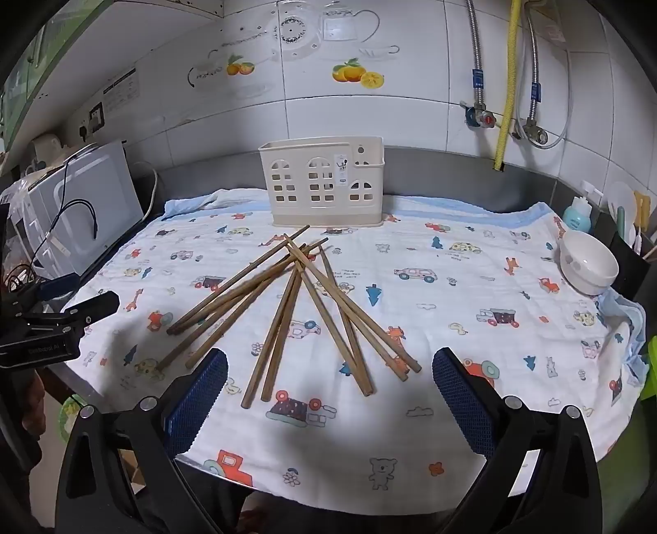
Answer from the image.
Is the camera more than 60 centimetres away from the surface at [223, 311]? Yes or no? no
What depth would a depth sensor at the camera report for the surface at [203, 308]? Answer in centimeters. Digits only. 28.1
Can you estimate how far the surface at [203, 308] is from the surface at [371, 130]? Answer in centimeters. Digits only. 44.0
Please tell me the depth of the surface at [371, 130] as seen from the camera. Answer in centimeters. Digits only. 43.9
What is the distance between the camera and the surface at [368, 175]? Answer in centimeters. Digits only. 35.8
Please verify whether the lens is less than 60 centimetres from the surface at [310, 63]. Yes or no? yes
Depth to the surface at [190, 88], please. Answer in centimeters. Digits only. 39.3
